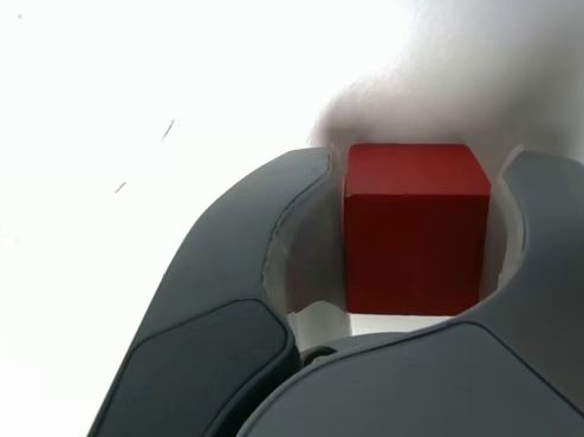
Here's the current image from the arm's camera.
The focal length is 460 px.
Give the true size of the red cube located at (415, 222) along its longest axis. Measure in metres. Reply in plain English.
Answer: In the real world, the longest dimension of the red cube located at (415, 222) is about 0.052 m.
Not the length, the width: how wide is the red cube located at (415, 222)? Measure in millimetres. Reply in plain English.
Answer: The real width of the red cube located at (415, 222) is roughly 35 mm.
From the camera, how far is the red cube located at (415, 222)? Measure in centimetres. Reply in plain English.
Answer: Measured from the camera, the red cube located at (415, 222) is 11.6 cm away.
